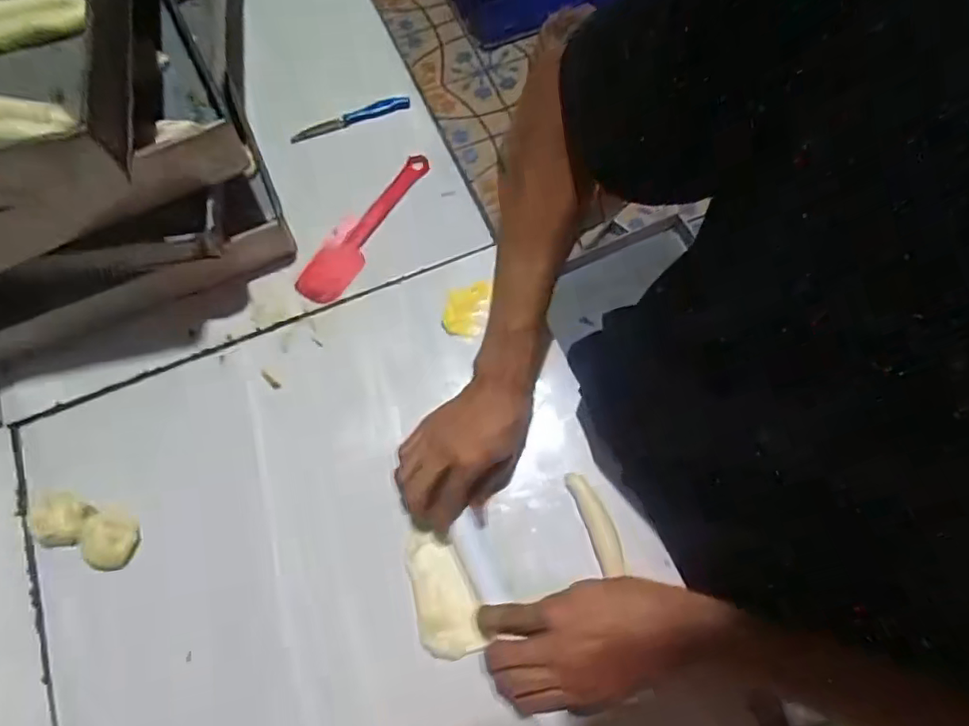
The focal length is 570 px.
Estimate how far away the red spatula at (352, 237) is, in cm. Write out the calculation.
Opposite edges: (423, 155), (308, 299)
True size ≈ 19.2 cm
Apparent size = √((423 − 308)² + (299 − 155)²) = 184 px
Distance = focal length × true size / apparent size = 570 × 19.2 / 184 = 59.5 cm
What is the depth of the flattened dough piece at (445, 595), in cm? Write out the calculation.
Opposite edges: (431, 532), (454, 660)
True size ≈ 10.7 cm
Apparent size = √((454 − 431)² + (660 − 532)²) = 130 px
Distance = focal length × true size / apparent size = 570 × 10.7 / 130 = 46.9 cm
